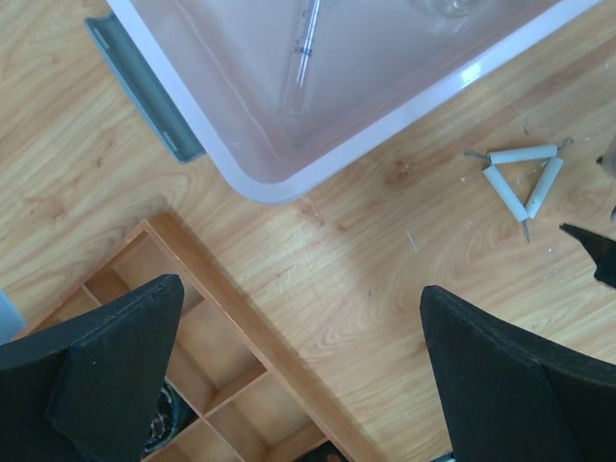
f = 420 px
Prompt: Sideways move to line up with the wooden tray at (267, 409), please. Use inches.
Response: left: 1.4

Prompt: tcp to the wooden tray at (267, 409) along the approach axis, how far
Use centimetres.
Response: 5.6

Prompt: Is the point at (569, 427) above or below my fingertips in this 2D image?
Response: below

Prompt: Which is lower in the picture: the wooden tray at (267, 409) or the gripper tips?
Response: the wooden tray at (267, 409)

